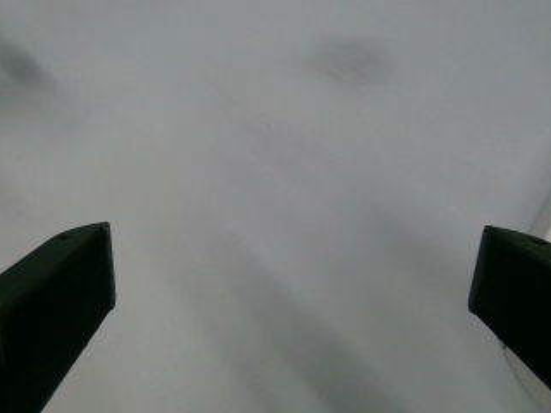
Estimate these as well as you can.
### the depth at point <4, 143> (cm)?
26.4

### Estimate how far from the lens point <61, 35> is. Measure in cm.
32.9

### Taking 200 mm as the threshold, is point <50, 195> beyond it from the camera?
yep

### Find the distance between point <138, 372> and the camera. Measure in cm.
17.6

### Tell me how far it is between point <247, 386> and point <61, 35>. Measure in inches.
13.4

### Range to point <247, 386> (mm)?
170

